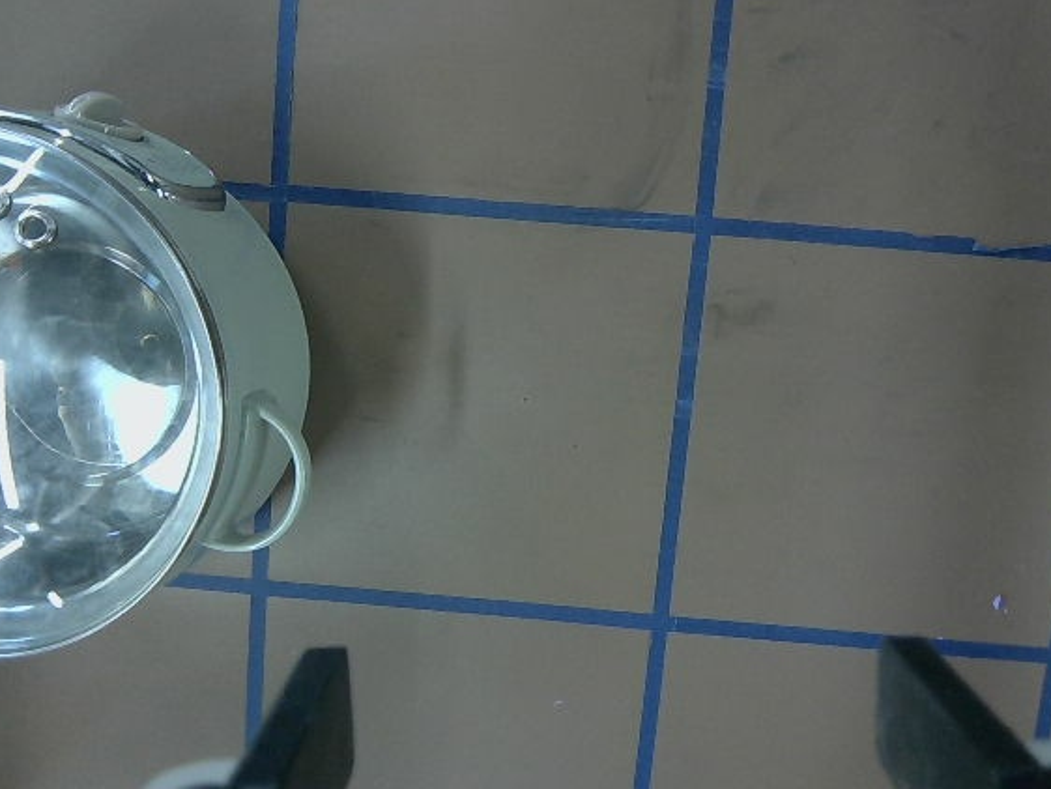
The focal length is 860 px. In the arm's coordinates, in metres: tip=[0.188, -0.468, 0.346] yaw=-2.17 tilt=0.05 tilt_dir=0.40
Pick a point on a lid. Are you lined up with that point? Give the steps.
Lid: pixel (79, 367)
Spot straight below the gripper: (588, 399)
Gap right in the image ~ -0.266 m
Gap up in the image ~ 0.028 m
Image right, in the arm's axes = (cos(yaw), sin(yaw)) = (cos(-2.17), sin(-2.17)) = (-0.564, -0.826)
Image up, in the arm's axes = (-sin(yaw), cos(yaw)) = (0.826, -0.564)
Move = gap right * image right + gap up * image up = -0.266 * (-0.564, -0.826) + 0.028 * (0.826, -0.564) = (0.173, 0.204) m
Target = tip + move = (0.188, -0.468) + (0.173, 0.204) = (0.361, -0.264) m
Length of the move = sqrt(0.173**2 + 0.204**2) = 0.267 m
Lined up (within 0.02 m)? 0.267 >= 0.02, so no
